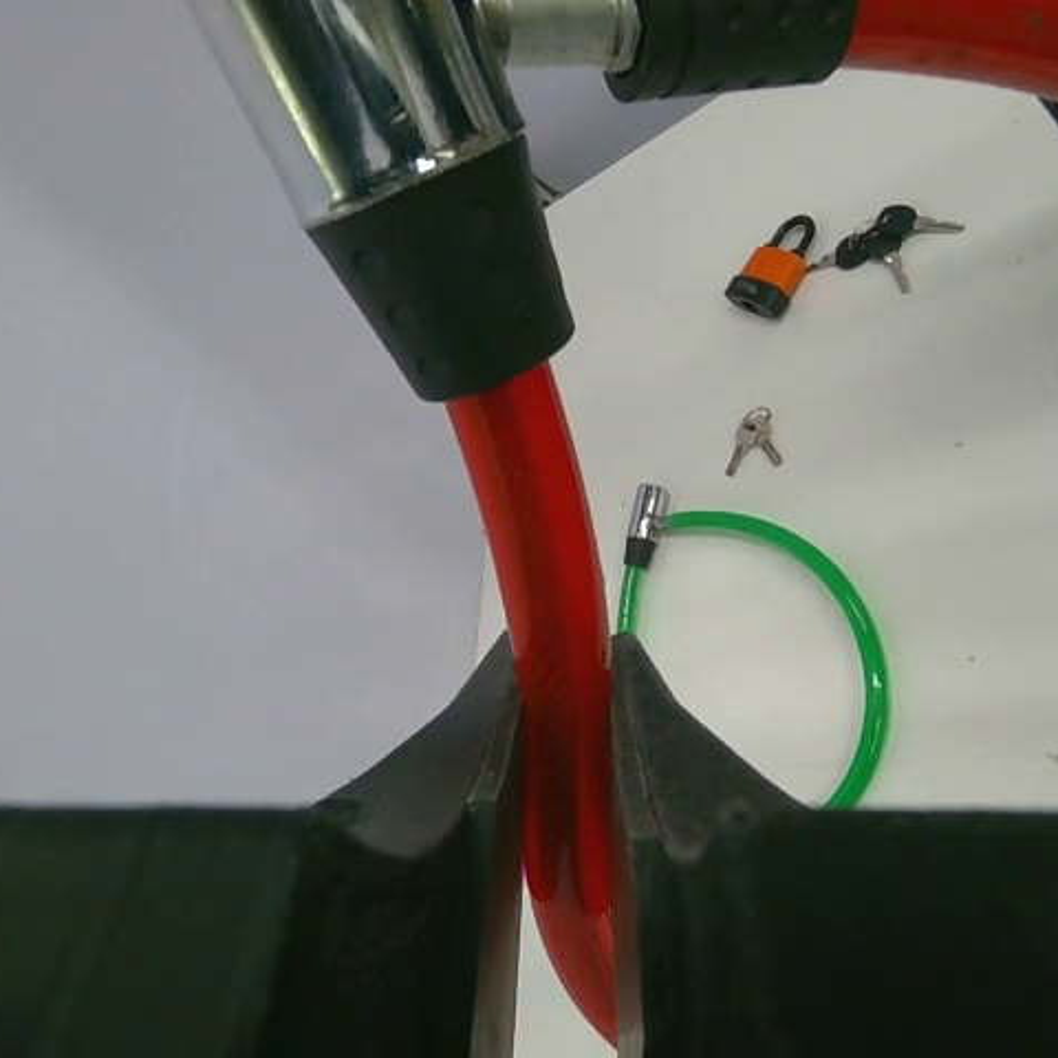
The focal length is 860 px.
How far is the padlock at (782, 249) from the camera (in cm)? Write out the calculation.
Real span: about 7.8 cm
Edges: (749, 312), (802, 213)
Apparent span = sqrt((802 - 749)^2 + (312 - 213)^2) = 112 px
Depth = focal length * real span / apparent span = 860 * 7.8 / 112 = 59.9 cm
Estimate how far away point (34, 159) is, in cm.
52.9
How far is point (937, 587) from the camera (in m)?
0.458
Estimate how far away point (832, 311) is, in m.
0.558
